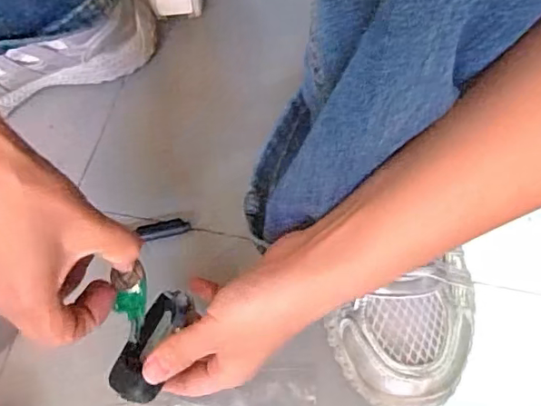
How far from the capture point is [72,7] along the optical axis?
43.0 centimetres

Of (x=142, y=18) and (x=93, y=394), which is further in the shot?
(x=142, y=18)

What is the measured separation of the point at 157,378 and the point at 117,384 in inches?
1.38

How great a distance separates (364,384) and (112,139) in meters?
0.292

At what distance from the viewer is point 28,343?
0.387 metres

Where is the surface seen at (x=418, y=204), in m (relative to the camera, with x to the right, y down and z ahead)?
(0.065, 0.001, 0.243)

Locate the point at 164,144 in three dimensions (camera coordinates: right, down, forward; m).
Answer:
(-0.091, -0.049, 0.471)

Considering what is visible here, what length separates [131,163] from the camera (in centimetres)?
45.9

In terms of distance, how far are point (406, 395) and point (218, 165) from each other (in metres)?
0.234

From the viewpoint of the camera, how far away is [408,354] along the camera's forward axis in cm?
32.9

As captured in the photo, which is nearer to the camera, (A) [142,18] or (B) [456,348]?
(B) [456,348]

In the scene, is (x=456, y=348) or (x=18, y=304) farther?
(x=456, y=348)

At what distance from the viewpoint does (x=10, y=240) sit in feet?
0.838

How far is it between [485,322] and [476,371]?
3.8 centimetres

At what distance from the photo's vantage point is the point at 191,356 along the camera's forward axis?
28.8 centimetres

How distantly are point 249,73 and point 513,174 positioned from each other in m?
0.325

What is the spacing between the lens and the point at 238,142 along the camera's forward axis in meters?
0.467

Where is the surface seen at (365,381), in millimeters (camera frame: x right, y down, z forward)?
(60, 114, 341)

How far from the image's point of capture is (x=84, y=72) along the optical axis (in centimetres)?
48.8

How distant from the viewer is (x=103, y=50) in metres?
0.480

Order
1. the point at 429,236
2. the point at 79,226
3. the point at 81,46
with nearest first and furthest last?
the point at 429,236 → the point at 79,226 → the point at 81,46

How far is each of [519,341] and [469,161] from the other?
21.6cm

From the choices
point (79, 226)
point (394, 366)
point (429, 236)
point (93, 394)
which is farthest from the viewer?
point (93, 394)
